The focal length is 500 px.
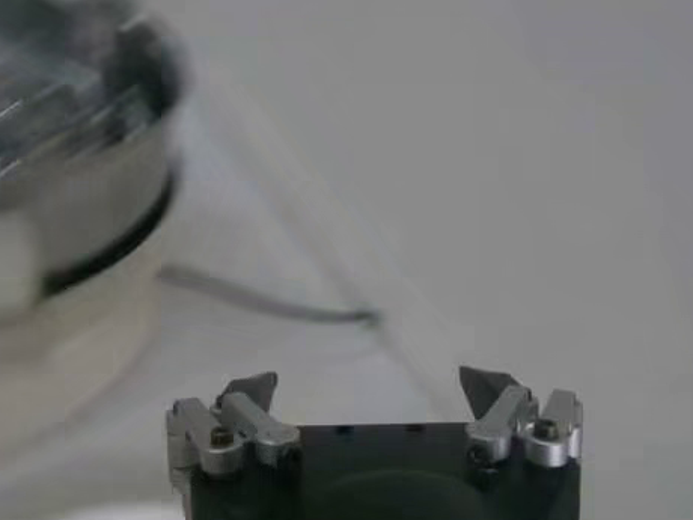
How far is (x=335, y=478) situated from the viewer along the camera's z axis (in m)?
0.143

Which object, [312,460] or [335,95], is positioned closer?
[312,460]

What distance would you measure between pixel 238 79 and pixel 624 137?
1.188 feet

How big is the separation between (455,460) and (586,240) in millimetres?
294

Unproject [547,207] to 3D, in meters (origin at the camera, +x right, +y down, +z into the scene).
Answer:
(0.163, -0.043, 0.399)

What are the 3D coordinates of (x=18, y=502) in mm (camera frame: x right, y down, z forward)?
(-209, 155, 314)

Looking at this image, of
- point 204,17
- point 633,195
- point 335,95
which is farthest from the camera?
point 204,17

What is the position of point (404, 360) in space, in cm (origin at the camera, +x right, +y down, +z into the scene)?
(4.7, 8.1, 39.7)

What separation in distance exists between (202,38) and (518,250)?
0.394 m

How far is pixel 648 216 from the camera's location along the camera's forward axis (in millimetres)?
383

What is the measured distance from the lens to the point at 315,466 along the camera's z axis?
149mm

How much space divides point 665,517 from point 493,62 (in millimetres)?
377

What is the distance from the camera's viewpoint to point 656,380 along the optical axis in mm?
346

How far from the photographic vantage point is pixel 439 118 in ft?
1.441

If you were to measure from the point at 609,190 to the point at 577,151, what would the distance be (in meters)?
0.042

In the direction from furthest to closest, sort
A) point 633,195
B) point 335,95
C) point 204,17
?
point 204,17 → point 335,95 → point 633,195

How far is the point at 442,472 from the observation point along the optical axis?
0.474 ft

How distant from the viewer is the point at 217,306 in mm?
434

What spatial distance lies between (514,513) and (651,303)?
300mm

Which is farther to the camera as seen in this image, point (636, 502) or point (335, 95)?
point (335, 95)

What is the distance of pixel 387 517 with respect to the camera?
125 mm

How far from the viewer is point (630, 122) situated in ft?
1.323
